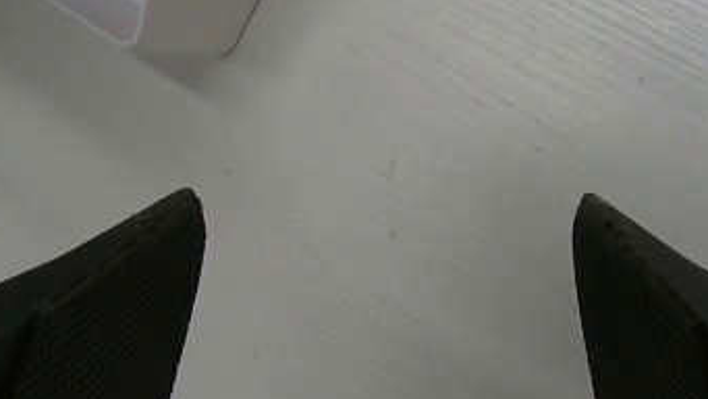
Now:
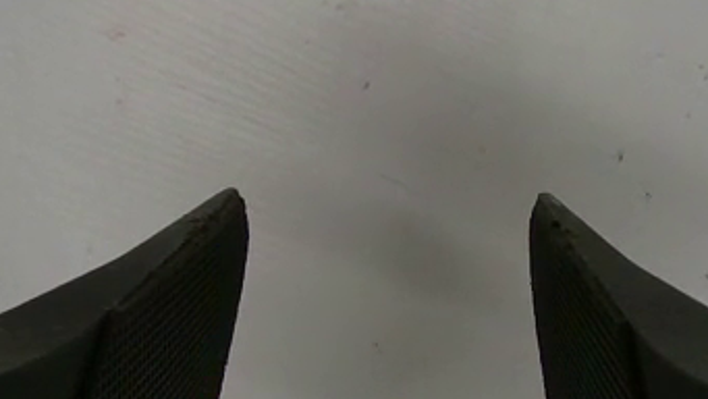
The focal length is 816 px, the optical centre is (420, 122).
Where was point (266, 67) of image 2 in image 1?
[325, 210]
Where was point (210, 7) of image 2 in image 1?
[293, 161]
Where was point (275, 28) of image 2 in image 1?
[335, 183]
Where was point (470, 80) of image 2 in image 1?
[470, 242]
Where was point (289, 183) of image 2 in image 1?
[327, 301]
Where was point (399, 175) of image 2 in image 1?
[408, 309]
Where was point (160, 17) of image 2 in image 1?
[259, 164]
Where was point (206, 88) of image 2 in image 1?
[280, 219]
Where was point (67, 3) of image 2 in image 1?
[200, 145]
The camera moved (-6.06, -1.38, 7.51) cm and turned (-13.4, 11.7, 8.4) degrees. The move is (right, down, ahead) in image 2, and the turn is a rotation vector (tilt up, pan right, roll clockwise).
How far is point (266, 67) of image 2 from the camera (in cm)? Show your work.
Match in image 1: (325, 210)
Lens distortion: small
With the camera's turn undone = (325, 210) rotated by (13.4, -11.7, -8.4) degrees = (150, 44)
Shift in x = 150 - 266 = -116 px
Pixels from centre = 150 - 420 = -270 px
Depth = (focal length * move right - pixels from centre * move ahead) / shift = (816 * (-6.06) - (-270) * 7.51) / (-116) = (-4944.96 - (-2027.7)) / (-116) = -2917.26 / (-116) = 25.1 cm
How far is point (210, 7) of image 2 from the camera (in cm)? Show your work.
Match in image 1: (293, 161)
Lens distortion: small
With the camera's turn undone = (293, 161) rotated by (13.4, -11.7, -8.4) degrees = (104, -2)
Shift in x = 104 - 210 = -106 px
Pixels from centre = 104 - 420 = -316 px
Depth = (focal length * move right - pixels from centre * move ahead) / shift = (816 * (-6.06) - (-316) * 7.51) / (-106) = (-4944.96 - (-2373.16)) / (-106) = -2571.8 / (-106) = 24.3 cm
